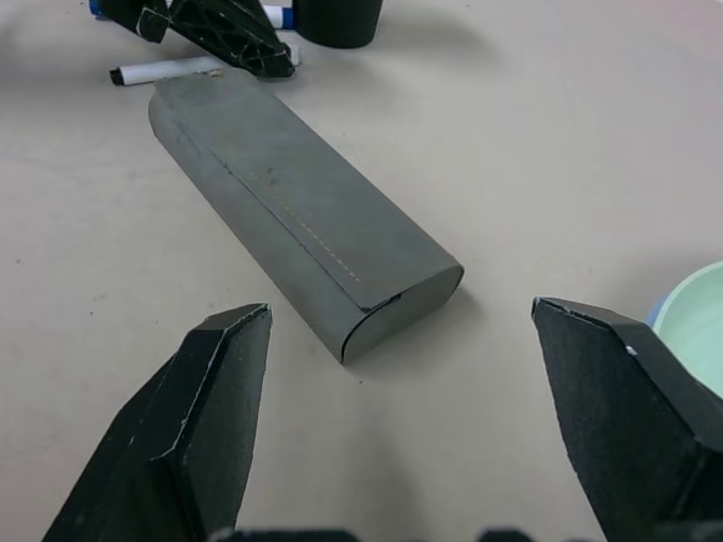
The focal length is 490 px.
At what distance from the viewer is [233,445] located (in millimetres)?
76

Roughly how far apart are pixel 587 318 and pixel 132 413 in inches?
2.85

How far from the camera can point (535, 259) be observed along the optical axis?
21.5 centimetres

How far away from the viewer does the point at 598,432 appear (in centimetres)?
7.8

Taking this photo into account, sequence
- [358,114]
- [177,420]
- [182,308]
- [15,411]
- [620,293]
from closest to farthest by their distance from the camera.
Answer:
[177,420], [15,411], [182,308], [620,293], [358,114]

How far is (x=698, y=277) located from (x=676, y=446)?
0.481ft

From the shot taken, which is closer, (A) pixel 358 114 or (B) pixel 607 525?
(B) pixel 607 525

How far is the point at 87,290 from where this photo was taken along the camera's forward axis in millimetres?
167

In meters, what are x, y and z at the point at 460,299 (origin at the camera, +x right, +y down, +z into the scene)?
(0.039, 0.011, 0.193)

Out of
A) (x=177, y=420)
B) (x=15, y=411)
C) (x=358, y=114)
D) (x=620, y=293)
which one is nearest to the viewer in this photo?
(x=177, y=420)

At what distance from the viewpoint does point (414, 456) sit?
0.489ft

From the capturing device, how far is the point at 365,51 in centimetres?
30.7

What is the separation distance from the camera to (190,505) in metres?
0.062

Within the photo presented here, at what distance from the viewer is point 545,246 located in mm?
222

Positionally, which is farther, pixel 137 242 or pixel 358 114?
pixel 358 114

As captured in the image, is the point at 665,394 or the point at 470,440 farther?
the point at 470,440

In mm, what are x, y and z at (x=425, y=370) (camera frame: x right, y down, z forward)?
(22, 35, 171)

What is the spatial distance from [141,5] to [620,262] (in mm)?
256

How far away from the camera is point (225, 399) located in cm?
7.3

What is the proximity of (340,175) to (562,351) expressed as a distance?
0.120 meters

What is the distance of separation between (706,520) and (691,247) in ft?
0.714

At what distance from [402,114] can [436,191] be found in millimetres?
63

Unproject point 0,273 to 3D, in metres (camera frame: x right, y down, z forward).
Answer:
(-0.124, 0.001, 0.164)
